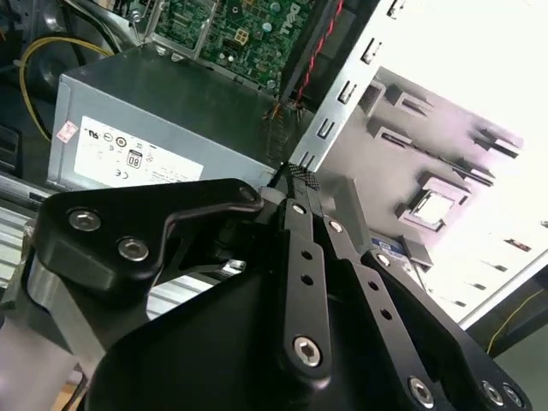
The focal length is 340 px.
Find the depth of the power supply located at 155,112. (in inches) It's about 8 inches away.
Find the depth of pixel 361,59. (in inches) It's about 6 inches away.
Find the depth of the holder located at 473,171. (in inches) It's about 14 inches away.
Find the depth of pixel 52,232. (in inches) It's about 3 inches away.
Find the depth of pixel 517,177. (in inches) It's about 15 inches away.
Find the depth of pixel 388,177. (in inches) It's about 15 inches away.
